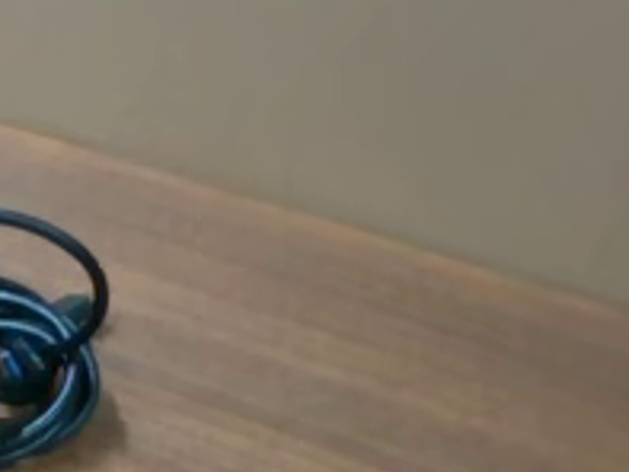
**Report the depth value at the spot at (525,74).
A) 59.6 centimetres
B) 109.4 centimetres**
A

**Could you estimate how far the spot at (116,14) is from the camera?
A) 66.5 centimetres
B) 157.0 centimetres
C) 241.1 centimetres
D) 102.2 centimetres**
A

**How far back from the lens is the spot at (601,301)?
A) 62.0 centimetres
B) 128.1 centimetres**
A

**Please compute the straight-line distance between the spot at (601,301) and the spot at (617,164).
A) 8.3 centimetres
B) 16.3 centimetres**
A

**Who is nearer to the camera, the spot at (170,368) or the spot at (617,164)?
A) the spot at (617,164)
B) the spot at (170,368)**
B

